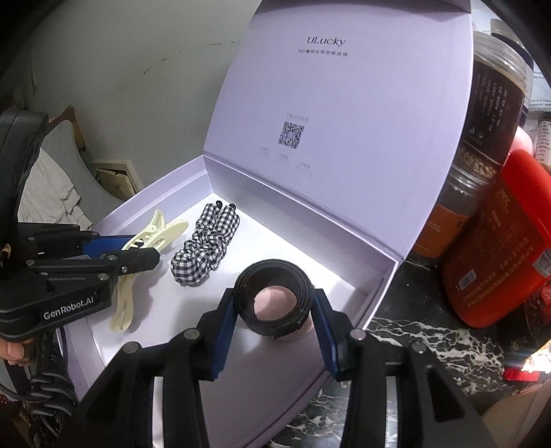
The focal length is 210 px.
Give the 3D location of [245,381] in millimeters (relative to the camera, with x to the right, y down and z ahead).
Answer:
(-20, 102, 126)

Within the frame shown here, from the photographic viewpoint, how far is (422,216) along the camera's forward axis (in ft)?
0.342

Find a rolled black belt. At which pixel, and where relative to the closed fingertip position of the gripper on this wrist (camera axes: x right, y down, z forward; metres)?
(274, 298), offset (-0.001, 0.000, -0.004)

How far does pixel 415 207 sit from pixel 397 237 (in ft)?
0.072

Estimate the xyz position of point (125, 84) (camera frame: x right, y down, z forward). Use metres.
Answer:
(-0.388, -0.403, 0.339)

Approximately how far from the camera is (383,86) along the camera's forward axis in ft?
0.317

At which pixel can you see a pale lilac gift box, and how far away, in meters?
(348, 221), 0.136 meters

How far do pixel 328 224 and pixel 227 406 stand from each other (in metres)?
0.151

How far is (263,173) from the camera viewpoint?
0.171 meters

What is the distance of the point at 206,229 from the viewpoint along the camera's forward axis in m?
0.193

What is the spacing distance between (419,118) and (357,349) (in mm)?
130

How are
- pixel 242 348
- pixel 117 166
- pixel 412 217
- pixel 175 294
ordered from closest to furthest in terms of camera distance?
pixel 412 217
pixel 242 348
pixel 175 294
pixel 117 166

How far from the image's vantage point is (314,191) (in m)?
0.147

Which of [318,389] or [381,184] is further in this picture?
[381,184]

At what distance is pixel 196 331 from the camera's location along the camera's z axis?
0.078 metres

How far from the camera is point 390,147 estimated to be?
107mm

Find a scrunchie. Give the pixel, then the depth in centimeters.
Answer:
(203, 246), 17.7 centimeters

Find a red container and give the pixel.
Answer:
(503, 248)

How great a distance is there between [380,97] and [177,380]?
17.5cm

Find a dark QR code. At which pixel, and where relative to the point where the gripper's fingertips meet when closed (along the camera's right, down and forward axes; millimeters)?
(291, 134), offset (13, -115, 18)

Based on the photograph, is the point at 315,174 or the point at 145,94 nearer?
the point at 315,174

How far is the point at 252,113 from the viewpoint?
16.4 centimetres
